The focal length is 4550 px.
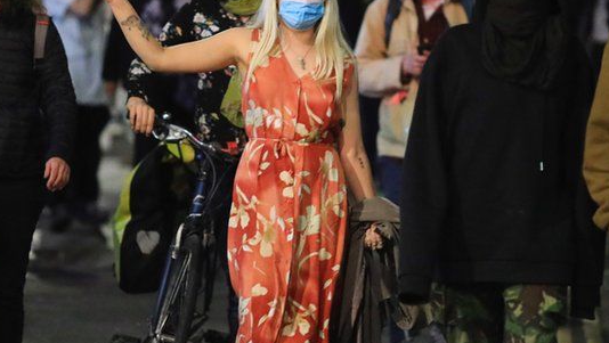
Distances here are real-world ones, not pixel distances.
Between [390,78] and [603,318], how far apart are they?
3.58m

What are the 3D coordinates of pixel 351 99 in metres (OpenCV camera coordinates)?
(0.17, -0.26, 16.64)

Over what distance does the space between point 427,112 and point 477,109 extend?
0.16 metres

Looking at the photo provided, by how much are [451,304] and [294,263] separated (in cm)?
166

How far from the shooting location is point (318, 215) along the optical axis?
16.4 m

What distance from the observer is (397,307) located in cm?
1638

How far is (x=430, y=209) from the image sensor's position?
14.5 m

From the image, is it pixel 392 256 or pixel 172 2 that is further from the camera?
pixel 172 2

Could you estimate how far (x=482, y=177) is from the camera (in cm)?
1452

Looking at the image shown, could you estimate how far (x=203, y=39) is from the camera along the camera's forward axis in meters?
17.4

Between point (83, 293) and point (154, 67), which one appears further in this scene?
point (83, 293)

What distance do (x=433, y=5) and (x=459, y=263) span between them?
733 centimetres

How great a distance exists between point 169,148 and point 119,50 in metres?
9.57

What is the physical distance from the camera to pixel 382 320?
55.3 ft

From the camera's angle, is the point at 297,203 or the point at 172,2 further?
the point at 172,2

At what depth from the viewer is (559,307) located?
14.4m

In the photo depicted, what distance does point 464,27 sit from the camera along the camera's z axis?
48.6 ft

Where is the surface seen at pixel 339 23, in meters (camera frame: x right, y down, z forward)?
(0.13, -0.54, 16.70)

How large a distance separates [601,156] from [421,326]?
1.85 m

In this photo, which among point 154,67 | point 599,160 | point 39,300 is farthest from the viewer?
point 39,300

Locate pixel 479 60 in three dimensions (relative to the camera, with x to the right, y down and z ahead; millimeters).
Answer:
(559, -354, 14557)

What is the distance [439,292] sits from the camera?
14823 millimetres

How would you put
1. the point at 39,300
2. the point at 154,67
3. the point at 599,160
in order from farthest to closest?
the point at 39,300
the point at 154,67
the point at 599,160
